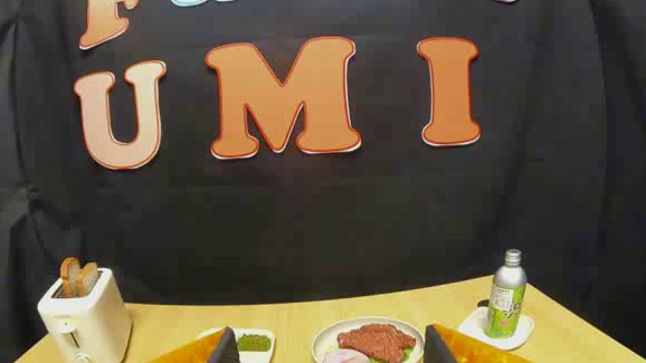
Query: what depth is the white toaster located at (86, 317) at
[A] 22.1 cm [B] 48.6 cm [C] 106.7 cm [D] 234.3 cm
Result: [B] 48.6 cm
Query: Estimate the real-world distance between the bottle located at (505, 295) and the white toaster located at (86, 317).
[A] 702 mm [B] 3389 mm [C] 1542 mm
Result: [A] 702 mm
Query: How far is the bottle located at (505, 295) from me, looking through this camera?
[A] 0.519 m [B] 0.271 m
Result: [A] 0.519 m
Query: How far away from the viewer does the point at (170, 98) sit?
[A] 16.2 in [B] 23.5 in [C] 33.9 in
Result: [C] 33.9 in
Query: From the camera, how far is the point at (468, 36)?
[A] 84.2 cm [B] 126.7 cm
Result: [A] 84.2 cm
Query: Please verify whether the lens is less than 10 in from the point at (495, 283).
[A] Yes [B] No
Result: [B] No
